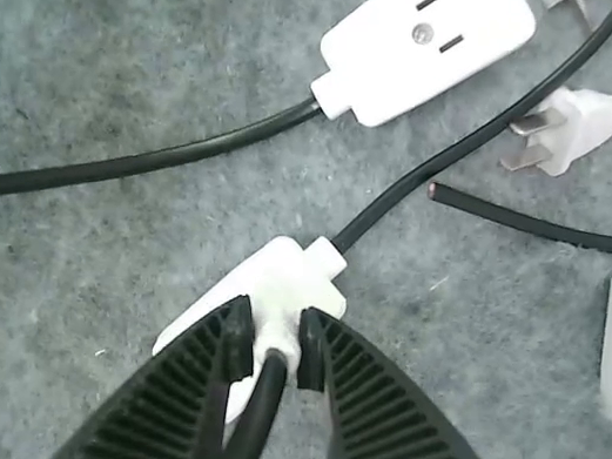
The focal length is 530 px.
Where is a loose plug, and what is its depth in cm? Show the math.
Position in the image: (571, 127)
Endpoints: (555, 90), (593, 150)
Apparent size = √((593 - 555)² + (150 - 90)²) = 71 px
Actual size ≈ 2.1 cm
Depth = focal length × actual size / apparent size = 530 × 2.1 / 71 = 15.7 cm
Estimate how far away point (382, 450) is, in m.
0.087
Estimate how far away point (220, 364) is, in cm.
10.7
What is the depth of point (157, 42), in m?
0.140
